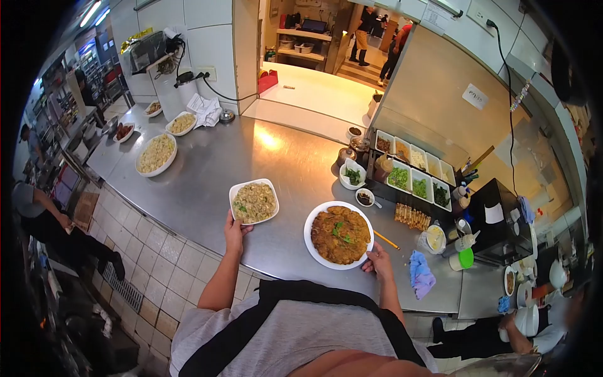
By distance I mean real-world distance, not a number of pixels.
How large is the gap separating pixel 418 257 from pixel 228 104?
1045mm

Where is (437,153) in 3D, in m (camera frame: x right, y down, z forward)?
(0.617, -0.216, 0.746)

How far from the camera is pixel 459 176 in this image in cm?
71.8

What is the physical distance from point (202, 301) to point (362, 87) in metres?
1.47

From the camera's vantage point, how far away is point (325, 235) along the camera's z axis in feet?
1.90

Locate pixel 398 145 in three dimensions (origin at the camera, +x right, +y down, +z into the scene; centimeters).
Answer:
(41.0, -23.8, 77.7)

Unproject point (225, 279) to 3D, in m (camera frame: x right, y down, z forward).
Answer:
(-0.203, 0.198, 0.414)

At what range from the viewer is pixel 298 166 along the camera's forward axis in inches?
28.80

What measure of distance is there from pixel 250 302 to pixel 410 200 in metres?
0.70

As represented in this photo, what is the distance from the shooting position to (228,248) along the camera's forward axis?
1.567ft

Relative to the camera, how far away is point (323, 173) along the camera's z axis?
73.0 centimetres

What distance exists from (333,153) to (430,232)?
0.52 metres

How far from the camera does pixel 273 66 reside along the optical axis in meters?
1.09

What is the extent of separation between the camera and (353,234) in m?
0.60

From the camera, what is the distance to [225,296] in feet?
1.26

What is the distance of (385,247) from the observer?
2.027 ft

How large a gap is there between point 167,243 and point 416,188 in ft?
5.80

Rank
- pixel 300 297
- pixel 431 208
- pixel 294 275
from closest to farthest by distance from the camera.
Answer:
pixel 300 297, pixel 294 275, pixel 431 208

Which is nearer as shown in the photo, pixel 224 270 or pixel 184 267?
pixel 224 270

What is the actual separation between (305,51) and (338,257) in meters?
3.27

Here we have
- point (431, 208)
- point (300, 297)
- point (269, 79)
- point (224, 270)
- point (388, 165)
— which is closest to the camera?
point (300, 297)

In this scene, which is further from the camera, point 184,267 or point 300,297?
point 184,267

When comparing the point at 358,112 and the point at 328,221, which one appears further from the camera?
the point at 358,112
